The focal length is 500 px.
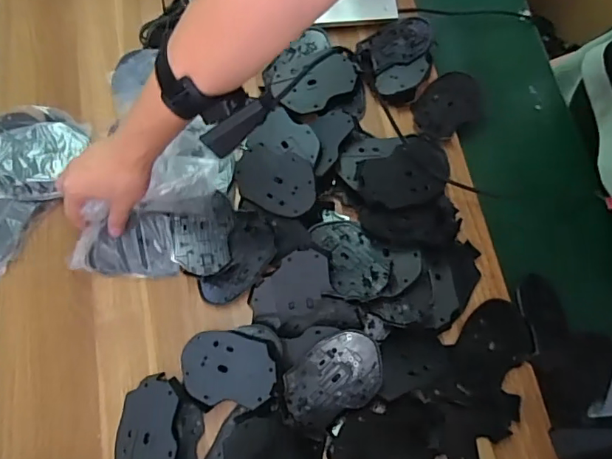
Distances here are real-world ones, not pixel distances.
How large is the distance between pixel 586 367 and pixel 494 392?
0.432ft

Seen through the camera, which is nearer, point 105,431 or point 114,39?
point 105,431

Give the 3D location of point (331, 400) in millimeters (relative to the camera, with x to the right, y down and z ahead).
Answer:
(27, 176, 514)

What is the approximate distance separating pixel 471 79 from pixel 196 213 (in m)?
0.423

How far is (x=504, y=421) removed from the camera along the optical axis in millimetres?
546

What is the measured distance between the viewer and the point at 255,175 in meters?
0.615

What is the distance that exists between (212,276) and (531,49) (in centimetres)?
56.9

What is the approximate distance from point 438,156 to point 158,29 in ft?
1.356

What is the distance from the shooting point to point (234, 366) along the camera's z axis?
52.7cm

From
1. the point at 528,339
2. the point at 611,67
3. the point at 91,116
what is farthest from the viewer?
the point at 91,116

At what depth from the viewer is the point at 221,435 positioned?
21.21 inches

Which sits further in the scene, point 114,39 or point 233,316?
point 114,39

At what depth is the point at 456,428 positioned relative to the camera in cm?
54.8

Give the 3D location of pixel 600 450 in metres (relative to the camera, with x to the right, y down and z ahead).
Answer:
(0.244, 0.183, 0.411)

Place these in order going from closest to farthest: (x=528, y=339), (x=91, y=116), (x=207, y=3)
(x=207, y=3), (x=528, y=339), (x=91, y=116)

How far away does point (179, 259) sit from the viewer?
58.5 centimetres

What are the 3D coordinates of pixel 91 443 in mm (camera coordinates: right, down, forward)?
(-233, 233, 540)

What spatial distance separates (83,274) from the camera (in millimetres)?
597

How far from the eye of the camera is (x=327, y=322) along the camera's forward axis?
0.559 meters

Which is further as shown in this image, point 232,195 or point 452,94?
point 452,94

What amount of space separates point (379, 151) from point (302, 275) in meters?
0.189

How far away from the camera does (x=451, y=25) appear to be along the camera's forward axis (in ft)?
2.347

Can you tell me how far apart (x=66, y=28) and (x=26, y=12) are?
5.5 centimetres
